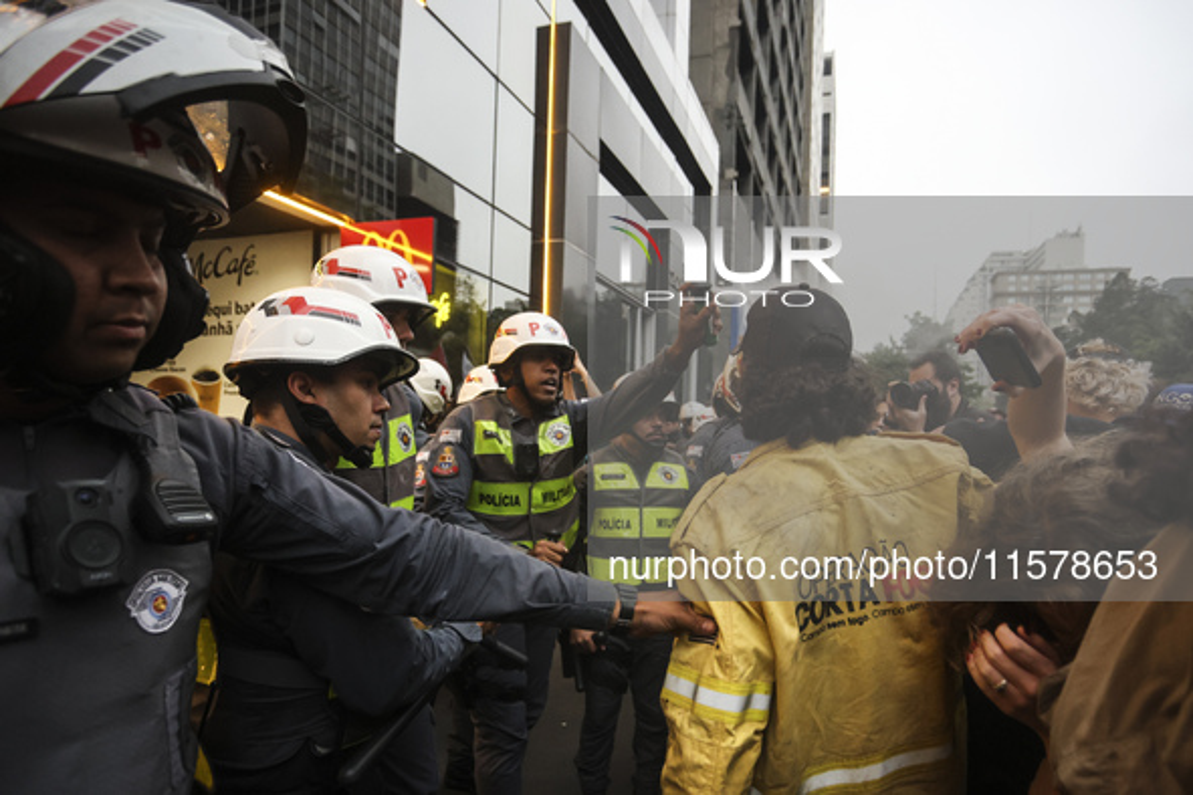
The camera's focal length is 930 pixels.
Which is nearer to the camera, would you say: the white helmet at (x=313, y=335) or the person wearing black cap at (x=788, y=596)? person wearing black cap
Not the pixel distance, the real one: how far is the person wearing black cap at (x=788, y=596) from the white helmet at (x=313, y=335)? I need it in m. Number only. 0.92
